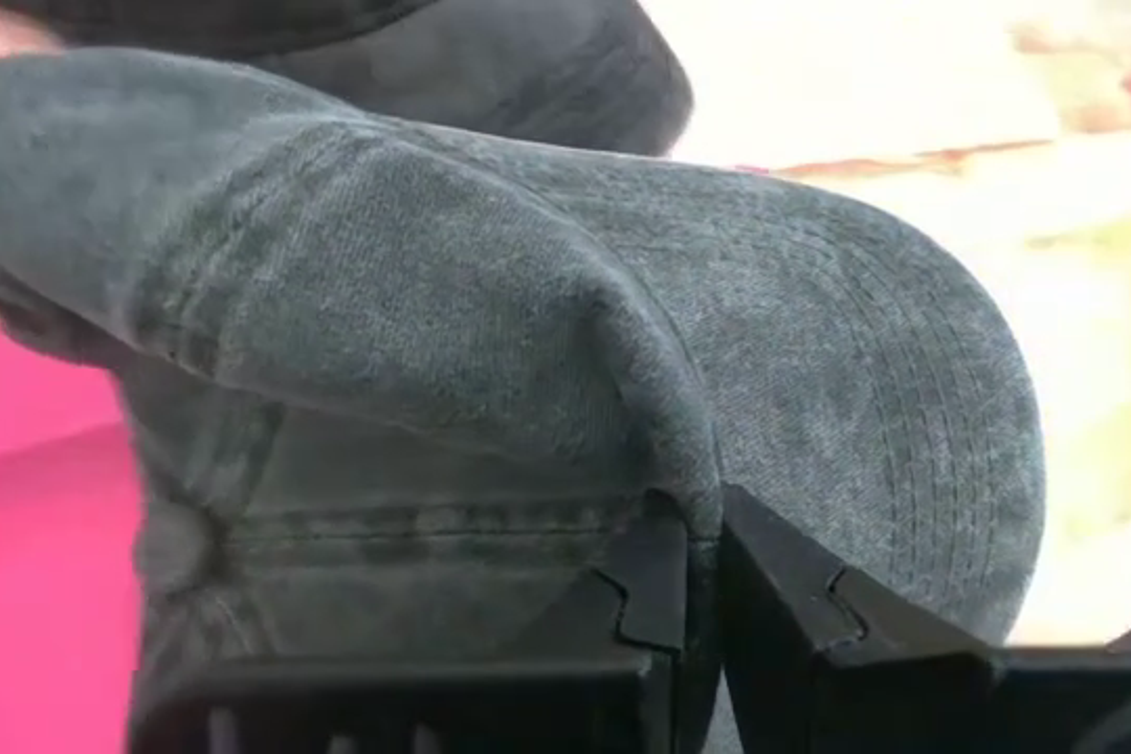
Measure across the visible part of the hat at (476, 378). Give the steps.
Physical size ≈ 16.6 cm
Endpoints: (111, 373), (1031, 387)
Size in pixels = sqrt((1031 - 111)^2 + (387 - 373)^2) = 920 px
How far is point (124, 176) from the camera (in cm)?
9.9
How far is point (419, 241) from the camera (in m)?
0.100
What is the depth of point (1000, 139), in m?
0.328
